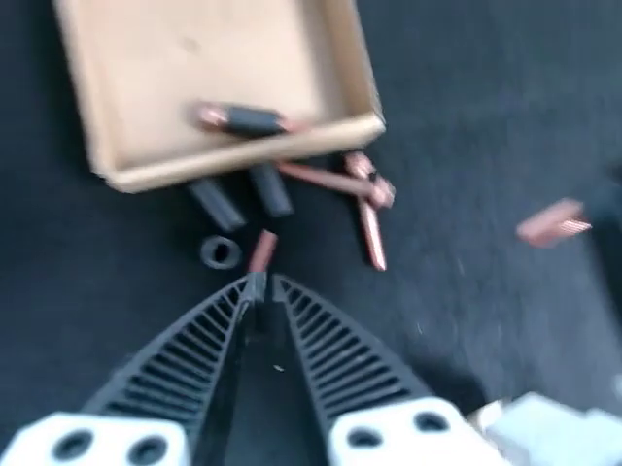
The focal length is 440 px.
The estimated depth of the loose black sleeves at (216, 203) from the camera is 26.1 cm.
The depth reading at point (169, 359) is 9.5 cm.
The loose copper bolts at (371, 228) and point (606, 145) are 19.4 cm apart.
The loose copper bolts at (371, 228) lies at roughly 28.5 cm from the camera.
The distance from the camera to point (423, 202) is 29.7 cm.
